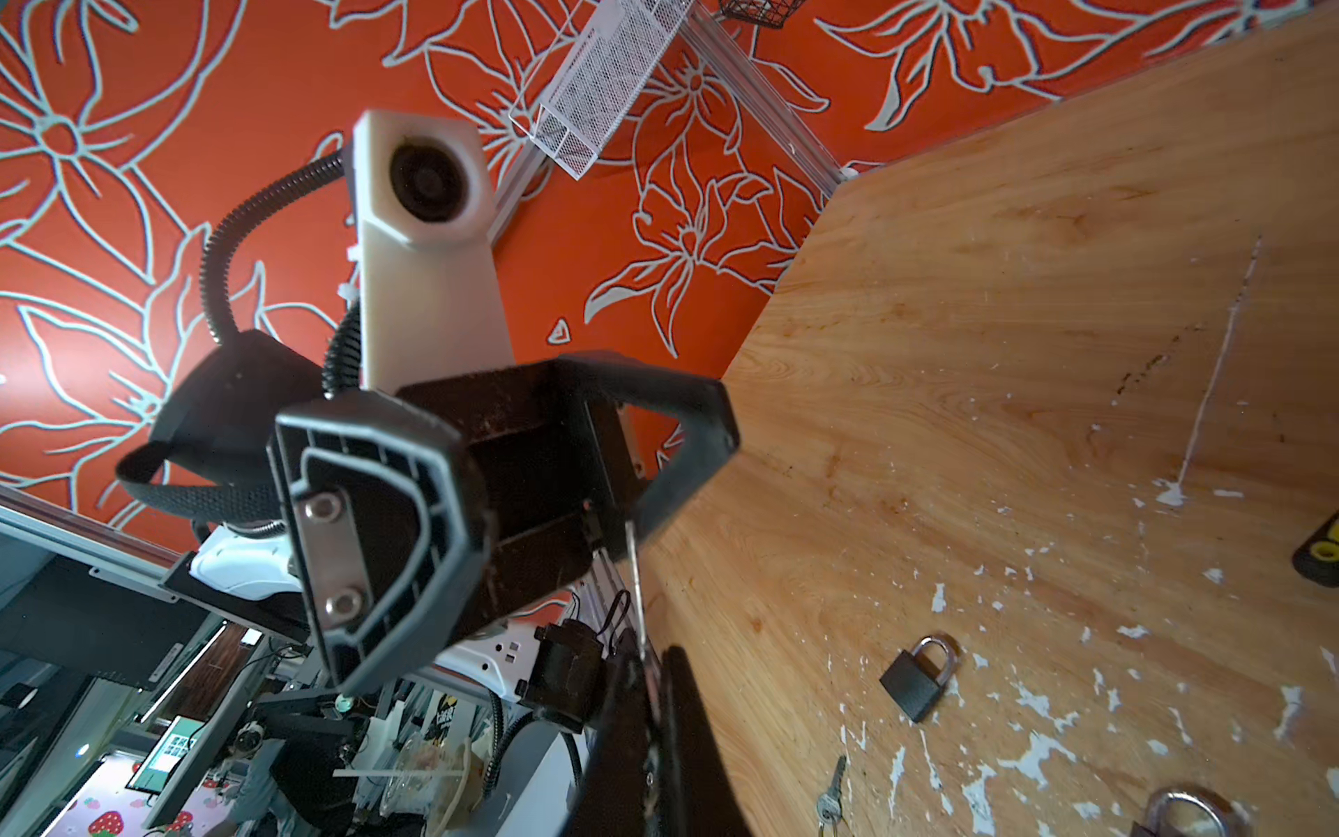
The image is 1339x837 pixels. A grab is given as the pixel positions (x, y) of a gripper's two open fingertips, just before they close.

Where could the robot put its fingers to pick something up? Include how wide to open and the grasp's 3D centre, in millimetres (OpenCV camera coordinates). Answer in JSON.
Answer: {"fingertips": [[895, 644], [960, 708]], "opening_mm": 54, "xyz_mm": [184, 171, 318]}

